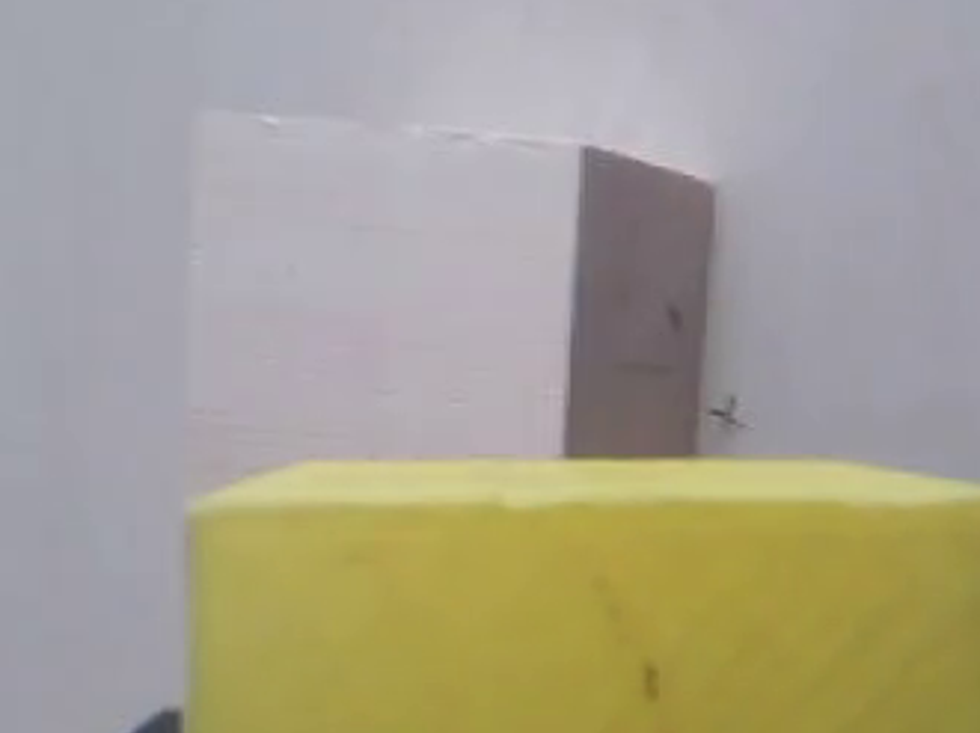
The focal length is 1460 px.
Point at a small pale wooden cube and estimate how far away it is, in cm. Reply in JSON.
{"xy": [405, 292], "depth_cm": 26.3}
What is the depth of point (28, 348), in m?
0.39
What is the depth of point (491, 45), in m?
0.34
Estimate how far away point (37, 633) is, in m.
0.40
